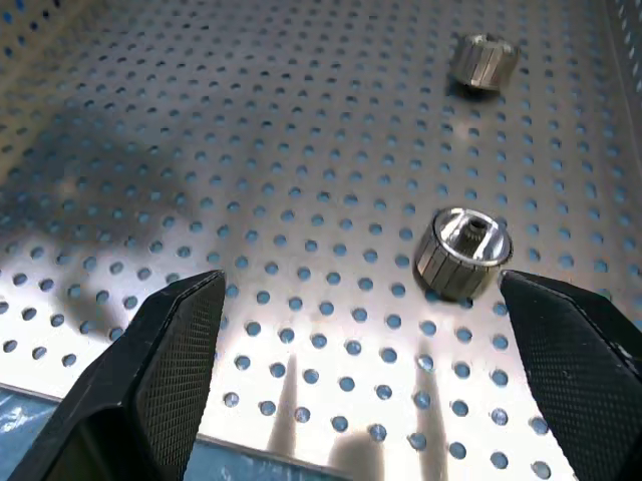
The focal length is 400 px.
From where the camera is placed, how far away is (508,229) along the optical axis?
19.5 centimetres

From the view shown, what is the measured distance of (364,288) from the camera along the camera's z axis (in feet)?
0.60

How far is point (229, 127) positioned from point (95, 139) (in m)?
0.08

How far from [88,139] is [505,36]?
28.3 cm

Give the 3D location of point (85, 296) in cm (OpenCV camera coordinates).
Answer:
(-10.7, 2.7, 18.5)

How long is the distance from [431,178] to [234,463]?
16.4 cm

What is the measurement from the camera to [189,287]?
0.277 feet

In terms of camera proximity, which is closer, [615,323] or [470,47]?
[615,323]

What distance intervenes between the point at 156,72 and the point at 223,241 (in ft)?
0.48

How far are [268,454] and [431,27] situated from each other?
285 millimetres

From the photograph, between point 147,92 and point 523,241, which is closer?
point 523,241

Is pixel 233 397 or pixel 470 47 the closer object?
pixel 233 397

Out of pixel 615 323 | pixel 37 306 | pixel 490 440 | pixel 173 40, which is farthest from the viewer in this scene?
pixel 173 40

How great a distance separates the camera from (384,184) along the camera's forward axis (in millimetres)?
214

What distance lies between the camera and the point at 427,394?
0.518 feet

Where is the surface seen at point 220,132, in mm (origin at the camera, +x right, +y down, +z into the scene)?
(-55, -64, 236)

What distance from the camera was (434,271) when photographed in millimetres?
172

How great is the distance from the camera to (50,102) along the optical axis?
25.5 cm

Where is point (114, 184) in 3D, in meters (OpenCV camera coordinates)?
(-0.110, -0.031, 0.219)

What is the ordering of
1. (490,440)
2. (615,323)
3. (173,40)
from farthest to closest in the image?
(173,40)
(490,440)
(615,323)

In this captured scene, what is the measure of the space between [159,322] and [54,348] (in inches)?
5.42

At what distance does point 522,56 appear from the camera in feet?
0.85

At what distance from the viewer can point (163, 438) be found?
64mm
